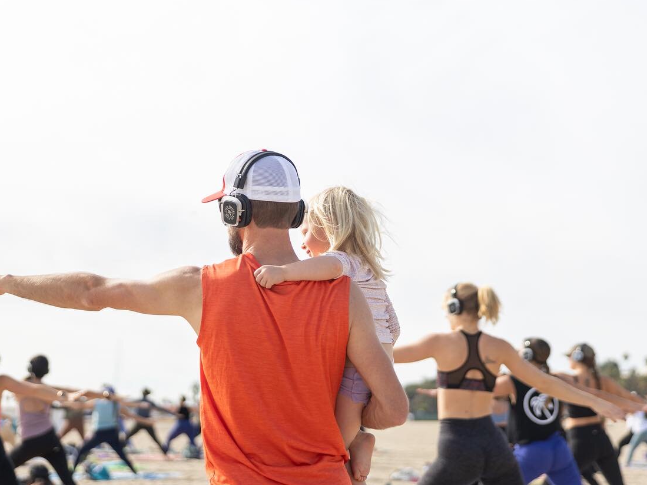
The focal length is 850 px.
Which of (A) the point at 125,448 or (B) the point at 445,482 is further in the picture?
(A) the point at 125,448

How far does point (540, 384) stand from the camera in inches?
245

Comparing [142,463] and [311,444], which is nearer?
[311,444]

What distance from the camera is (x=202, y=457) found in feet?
69.7

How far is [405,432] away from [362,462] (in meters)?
38.1

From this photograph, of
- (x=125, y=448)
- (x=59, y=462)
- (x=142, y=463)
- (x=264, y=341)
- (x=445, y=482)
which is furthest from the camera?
(x=125, y=448)

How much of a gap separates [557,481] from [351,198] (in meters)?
4.42

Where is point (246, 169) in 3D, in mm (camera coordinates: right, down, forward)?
(-256, -243, 2819)

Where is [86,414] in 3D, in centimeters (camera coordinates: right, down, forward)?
(-817, 595, 2921)

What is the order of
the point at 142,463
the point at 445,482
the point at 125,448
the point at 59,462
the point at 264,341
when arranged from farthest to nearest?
the point at 125,448, the point at 142,463, the point at 59,462, the point at 445,482, the point at 264,341

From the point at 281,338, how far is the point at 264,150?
671mm

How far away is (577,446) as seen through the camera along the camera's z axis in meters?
8.81

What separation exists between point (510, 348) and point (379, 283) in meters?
2.91

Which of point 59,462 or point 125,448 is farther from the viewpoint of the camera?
point 125,448

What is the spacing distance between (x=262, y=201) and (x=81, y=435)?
1805 centimetres

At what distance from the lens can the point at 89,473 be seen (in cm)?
1570

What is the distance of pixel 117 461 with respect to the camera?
19354 mm

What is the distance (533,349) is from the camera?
878cm

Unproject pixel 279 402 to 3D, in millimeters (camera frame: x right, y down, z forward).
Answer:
(-136, 493, 2621)

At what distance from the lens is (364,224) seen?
3.76 m

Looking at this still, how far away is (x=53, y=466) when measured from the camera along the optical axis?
30.8 ft

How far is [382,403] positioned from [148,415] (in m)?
24.4

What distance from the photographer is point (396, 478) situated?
14817mm
